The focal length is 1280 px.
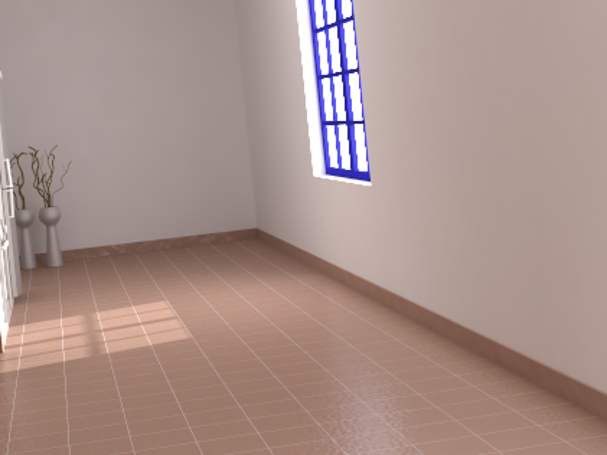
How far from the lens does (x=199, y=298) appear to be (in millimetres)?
8725

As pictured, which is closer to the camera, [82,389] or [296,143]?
[82,389]

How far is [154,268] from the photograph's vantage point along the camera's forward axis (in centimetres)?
1073

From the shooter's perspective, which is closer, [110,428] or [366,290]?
[110,428]

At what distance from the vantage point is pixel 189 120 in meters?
12.2

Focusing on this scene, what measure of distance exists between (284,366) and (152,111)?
6.30m

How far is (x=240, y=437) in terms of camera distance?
4962 mm

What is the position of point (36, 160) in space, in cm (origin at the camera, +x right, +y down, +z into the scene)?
(-241, -61, 1152)

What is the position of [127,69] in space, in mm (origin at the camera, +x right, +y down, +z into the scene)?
(-1667, -1494, 12020)

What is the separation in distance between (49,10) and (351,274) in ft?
16.0

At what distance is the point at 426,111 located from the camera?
6.41 metres

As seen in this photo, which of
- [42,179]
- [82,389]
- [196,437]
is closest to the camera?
[196,437]

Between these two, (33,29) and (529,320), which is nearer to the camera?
(529,320)

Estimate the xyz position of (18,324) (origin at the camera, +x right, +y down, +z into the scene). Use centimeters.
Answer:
(-185, 63, 837)

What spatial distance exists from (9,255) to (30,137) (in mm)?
2847

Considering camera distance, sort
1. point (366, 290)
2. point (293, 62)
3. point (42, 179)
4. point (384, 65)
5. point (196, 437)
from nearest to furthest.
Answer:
point (196, 437), point (384, 65), point (366, 290), point (293, 62), point (42, 179)

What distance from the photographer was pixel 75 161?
11990 mm

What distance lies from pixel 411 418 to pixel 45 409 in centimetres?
175

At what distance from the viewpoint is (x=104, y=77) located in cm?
1198

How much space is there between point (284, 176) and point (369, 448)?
607cm

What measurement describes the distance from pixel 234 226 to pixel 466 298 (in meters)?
6.36

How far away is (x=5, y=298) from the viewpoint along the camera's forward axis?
7.85m

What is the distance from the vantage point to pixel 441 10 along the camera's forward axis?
5.95 m
